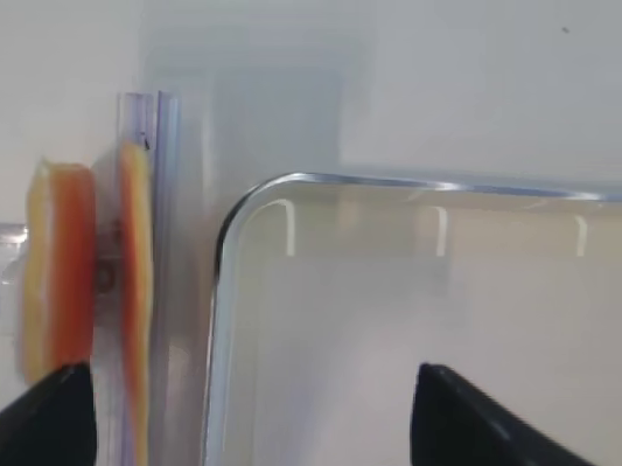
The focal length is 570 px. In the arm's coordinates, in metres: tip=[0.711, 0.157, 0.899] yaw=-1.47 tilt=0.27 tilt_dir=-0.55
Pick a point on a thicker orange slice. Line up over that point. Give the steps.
Thicker orange slice: at (60, 275)
Where the gripper would land: (204, 280)
Offset right in the image ~ -0.042 m
Offset up in the image ~ 0.020 m
Image right, in the arm's axes = (cos(yaw), sin(yaw)) = (cos(-1.47), sin(-1.47)) = (0.101, -0.995)
Image up, in the arm's axes = (-sin(yaw), cos(yaw)) = (0.995, 0.101)
Move = offset right * image right + offset up * image up = -0.042 * (0.101, -0.995) + 0.020 * (0.995, 0.101) = (0.016, 0.044) m
Target = tip + move = (0.711, 0.157) + (0.016, 0.044) = (0.727, 0.201) m
Distance to move = sqrt(0.016**2 + 0.044**2) = 0.047 m
Lined up to begin with (within 0.02 m)? 0.047 >= 0.02, so no
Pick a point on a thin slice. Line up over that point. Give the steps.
Thin slice: at (138, 339)
Where the gripper would land: (204, 280)
Offset right in the image ~ -0.025 m
Offset up in the image ~ 0.005 m (measured in the arm's xy plane; from this camera angle, the point appears below the landing spot)
Image right, in the arm's axes = (cos(yaw), sin(yaw)) = (cos(-1.47), sin(-1.47)) = (0.101, -0.995)
Image up, in the arm's axes = (-sin(yaw), cos(yaw)) = (0.995, 0.101)
Move = offset right * image right + offset up * image up = -0.025 * (0.101, -0.995) + 0.005 * (0.995, 0.101) = (0.002, 0.025) m
Target = tip + move = (0.711, 0.157) + (0.002, 0.025) = (0.713, 0.182) m
Distance to move = sqrt(0.002**2 + 0.025**2) = 0.025 m
Lined up to begin with (within 0.02 m)? 0.025 >= 0.02, so no
